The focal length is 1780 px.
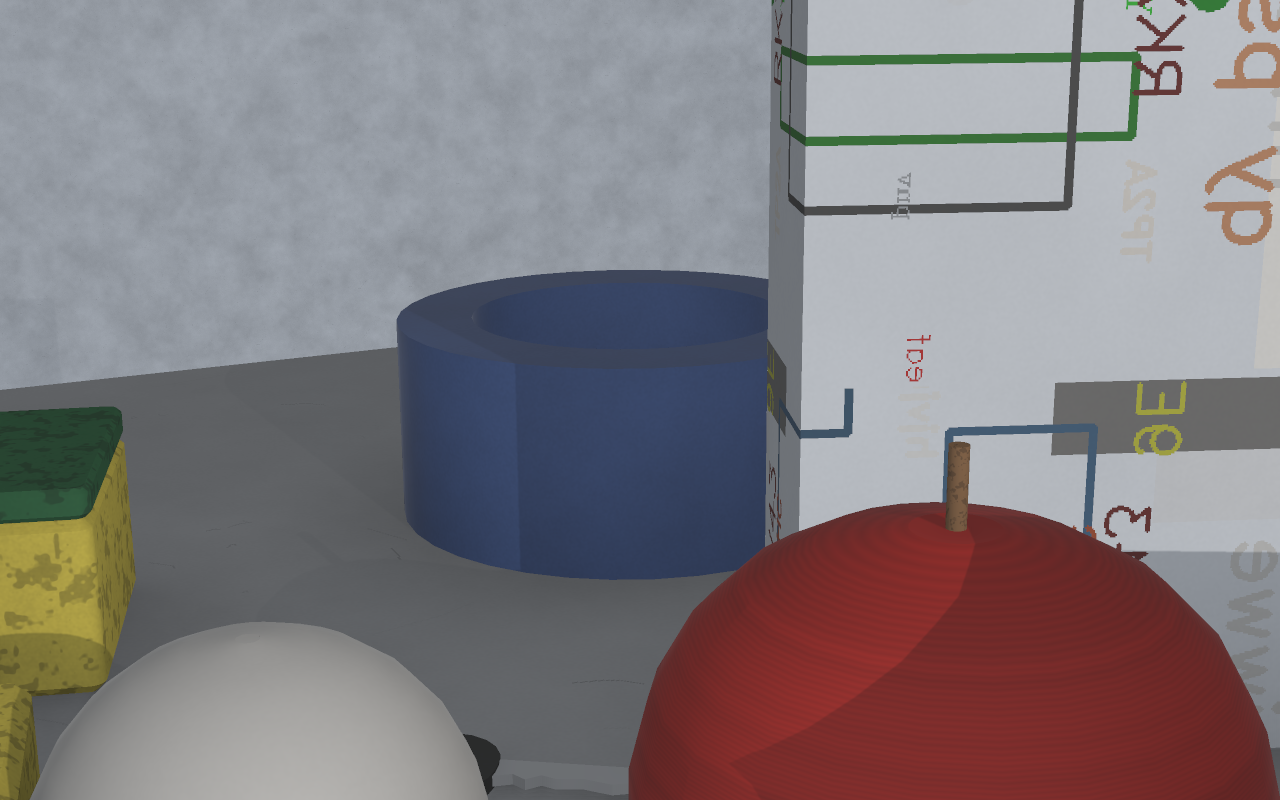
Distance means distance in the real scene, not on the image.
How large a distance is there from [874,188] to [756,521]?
0.134 metres

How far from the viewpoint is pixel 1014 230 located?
0.281m

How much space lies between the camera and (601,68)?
288.2 cm

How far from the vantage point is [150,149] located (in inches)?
108.63

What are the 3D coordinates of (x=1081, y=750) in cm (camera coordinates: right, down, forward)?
(4.5, 3.6, 18.2)

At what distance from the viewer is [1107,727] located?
0.605ft

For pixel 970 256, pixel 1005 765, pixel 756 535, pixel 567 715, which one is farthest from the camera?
pixel 756 535

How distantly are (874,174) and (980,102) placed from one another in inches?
0.77

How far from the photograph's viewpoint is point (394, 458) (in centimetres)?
48.3

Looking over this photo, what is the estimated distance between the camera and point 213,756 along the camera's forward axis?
7.79 inches

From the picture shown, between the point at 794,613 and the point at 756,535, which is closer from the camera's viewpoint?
the point at 794,613

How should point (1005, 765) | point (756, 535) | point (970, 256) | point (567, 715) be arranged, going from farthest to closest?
point (756, 535) > point (567, 715) > point (970, 256) > point (1005, 765)

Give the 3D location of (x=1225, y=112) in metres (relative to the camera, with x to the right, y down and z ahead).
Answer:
(0.092, -0.045, 0.279)

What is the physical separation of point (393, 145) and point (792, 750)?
8.923 ft

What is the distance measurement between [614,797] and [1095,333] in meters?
0.110

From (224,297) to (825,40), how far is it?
2.664 m

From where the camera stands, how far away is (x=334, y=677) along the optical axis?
8.24 inches

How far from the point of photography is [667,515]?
1.277ft

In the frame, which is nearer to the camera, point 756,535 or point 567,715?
point 567,715

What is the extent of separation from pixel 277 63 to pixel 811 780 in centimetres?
270.7

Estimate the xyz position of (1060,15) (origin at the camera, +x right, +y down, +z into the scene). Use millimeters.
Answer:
(65, -59, 273)

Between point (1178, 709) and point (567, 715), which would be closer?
point (1178, 709)

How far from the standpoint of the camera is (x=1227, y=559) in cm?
29.9
